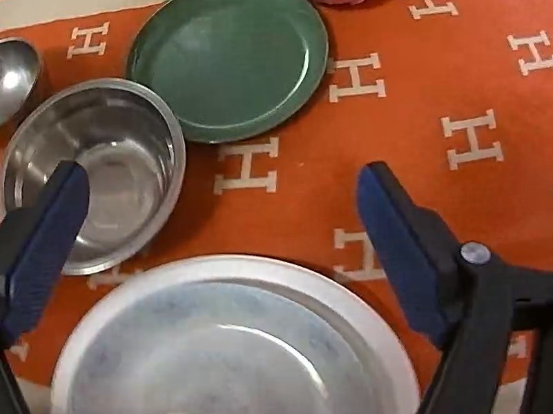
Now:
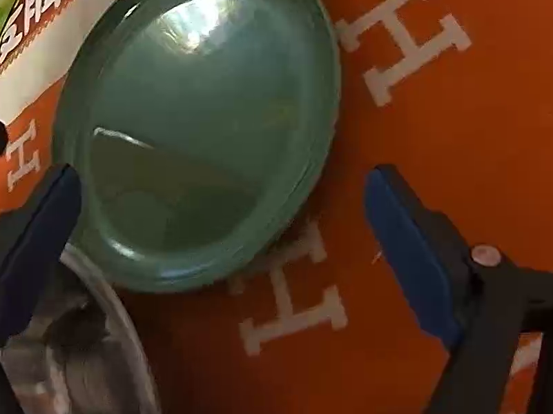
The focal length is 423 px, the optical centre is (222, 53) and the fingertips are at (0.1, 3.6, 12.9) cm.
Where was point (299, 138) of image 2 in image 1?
[286, 98]
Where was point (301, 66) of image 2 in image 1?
[303, 67]
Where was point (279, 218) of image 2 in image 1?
[258, 128]
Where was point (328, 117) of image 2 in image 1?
[304, 95]
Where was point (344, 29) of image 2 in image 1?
[331, 62]
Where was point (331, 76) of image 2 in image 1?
[315, 79]
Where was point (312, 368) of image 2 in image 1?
[248, 209]
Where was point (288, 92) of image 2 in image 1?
[290, 75]
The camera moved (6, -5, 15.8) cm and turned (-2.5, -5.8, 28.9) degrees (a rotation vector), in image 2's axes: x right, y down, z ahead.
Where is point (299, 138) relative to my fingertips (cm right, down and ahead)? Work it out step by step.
Same point in image 1: (286, 98)
Lens distortion: small
With the camera's turn undone = (286, 98) rotated by (2.5, 5.8, -28.9) degrees = (338, 33)
Parallax in y = 33 - 138 = -105 px
Pixels from centre = 33 - 53 = -20 px
Depth = (focal length × move down - pixels from centre × move ahead) / parallax = (423 × (-5) - (-20) × 15.8) / (-105) = (-2115 - (-316)) / (-105) = -1799 / (-105) = 17.1 cm
Right of the camera = (x - centre x) × depth / focal length = (299 - 222) × 17.1 / 423 = 3.1 cm
Down from the camera = (y - centre y) × depth / focal length = (138 - 53) × 17.1 / 423 = 3.4 cm
Offset = (right, down, depth) - fingertips = (3.1, 3.4, 17.1) - (0.1, 3.6, 12.9) = (3.0, -0.2, 4.2) cm
Would closing now pinch that exact spot? no
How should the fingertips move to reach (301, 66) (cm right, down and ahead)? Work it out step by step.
Same point in image 1: (303, 67)
Lens distortion: small
With the camera's turn undone = (303, 67) rotated by (2.5, 5.8, -28.9) degrees = (339, -3)
Parallax in y = -3 - 66 = -69 px
Pixels from centre = -3 - 53 = -56 px
Depth = (focal length × move down - pixels from centre × move ahead) / parallax = (423 × (-5) - (-56) × 15.8) / (-69) = (-2115 - (-884.8)) / (-69) = -1230.2 / (-69) = 17.8 cm
Right of the camera = (x - centre x) × depth / focal length = (301 - 222) × 17.8 / 423 = 3.3 cm
Down from the camera = (y - centre y) × depth / focal length = (66 - 53) × 17.8 / 423 = 0.5 cm
Offset = (right, down, depth) - fingertips = (3.3, 0.5, 17.8) - (0.1, 3.6, 12.9) = (3.2, -3.1, 4.9) cm
Would closing now pinch that exact spot? no
